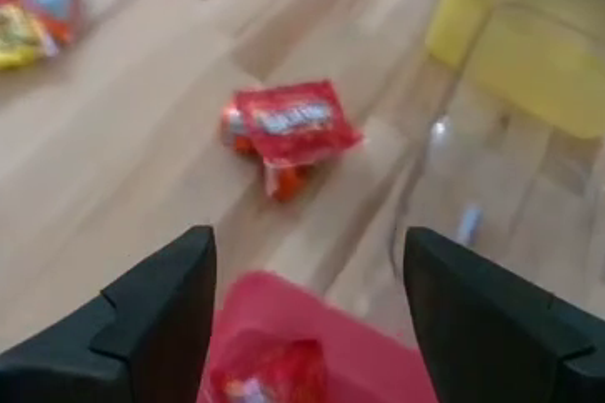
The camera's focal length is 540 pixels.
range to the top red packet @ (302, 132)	15.0 inches.
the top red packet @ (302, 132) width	3.0 inches.
